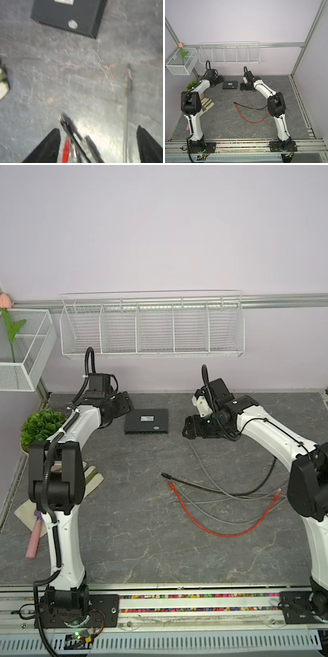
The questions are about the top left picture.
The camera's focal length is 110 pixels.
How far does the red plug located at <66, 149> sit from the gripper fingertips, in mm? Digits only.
173
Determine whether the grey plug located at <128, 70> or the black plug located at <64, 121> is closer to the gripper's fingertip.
grey plug
